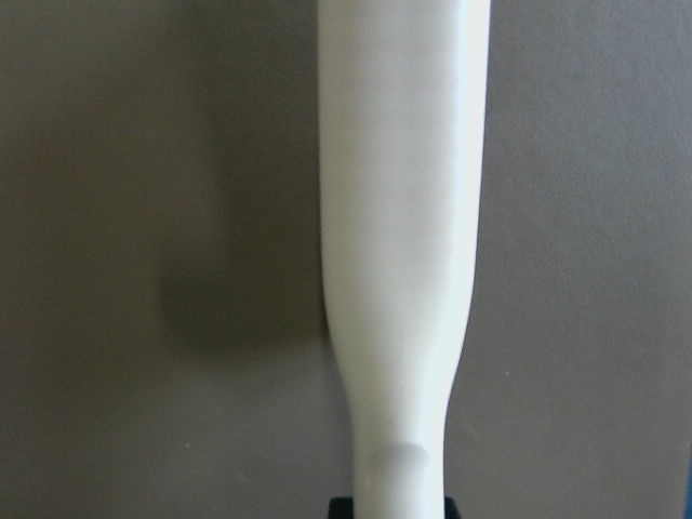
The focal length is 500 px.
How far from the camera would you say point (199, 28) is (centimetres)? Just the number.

17.4

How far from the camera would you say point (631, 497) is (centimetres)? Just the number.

20.2

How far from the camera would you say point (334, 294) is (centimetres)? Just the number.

14.9

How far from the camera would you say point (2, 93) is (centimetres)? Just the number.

17.7

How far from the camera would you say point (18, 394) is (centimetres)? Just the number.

19.3

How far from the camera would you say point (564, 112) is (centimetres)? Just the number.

18.1

